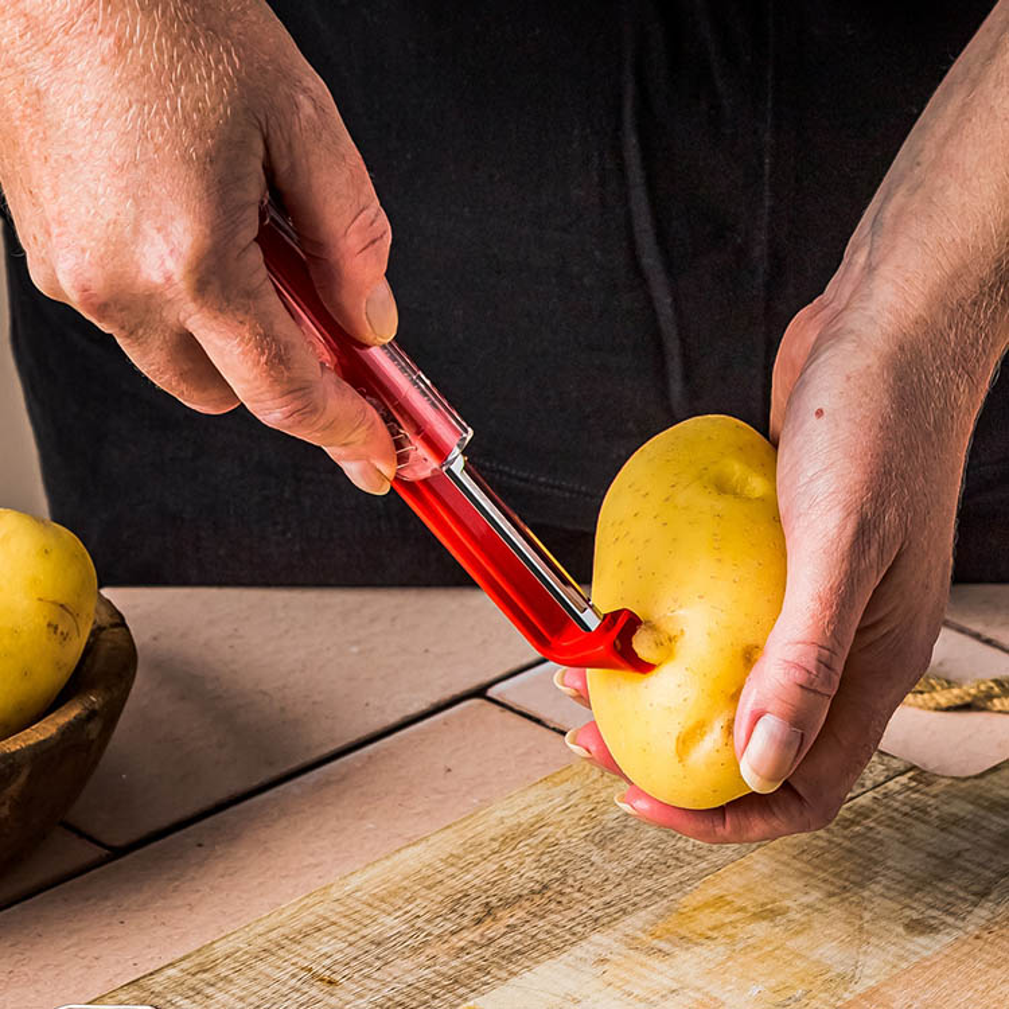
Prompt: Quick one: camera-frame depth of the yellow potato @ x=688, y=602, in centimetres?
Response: 59.0 cm

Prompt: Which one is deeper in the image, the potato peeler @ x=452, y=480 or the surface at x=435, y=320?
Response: the surface at x=435, y=320

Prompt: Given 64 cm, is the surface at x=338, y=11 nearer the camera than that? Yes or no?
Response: no

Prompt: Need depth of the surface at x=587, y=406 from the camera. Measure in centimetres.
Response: 85.9 cm

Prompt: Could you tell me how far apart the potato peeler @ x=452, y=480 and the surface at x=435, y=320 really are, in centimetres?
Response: 28.7 cm

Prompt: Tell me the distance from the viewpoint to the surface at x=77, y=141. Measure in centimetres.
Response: 51.6 cm

